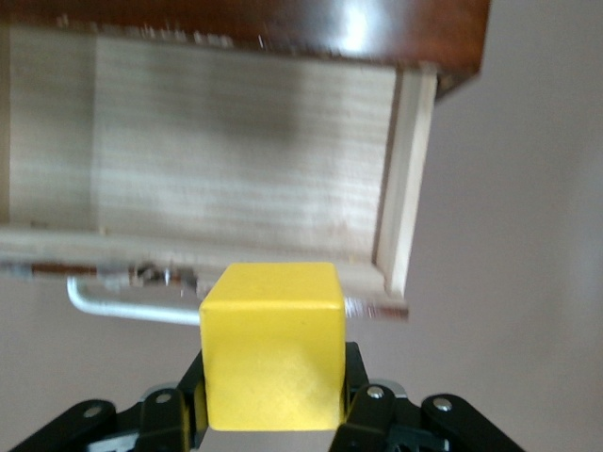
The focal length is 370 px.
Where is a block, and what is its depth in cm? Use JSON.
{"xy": [273, 317], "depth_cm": 12.5}
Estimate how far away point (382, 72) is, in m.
0.28
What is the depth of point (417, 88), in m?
0.25
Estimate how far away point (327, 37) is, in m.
0.20
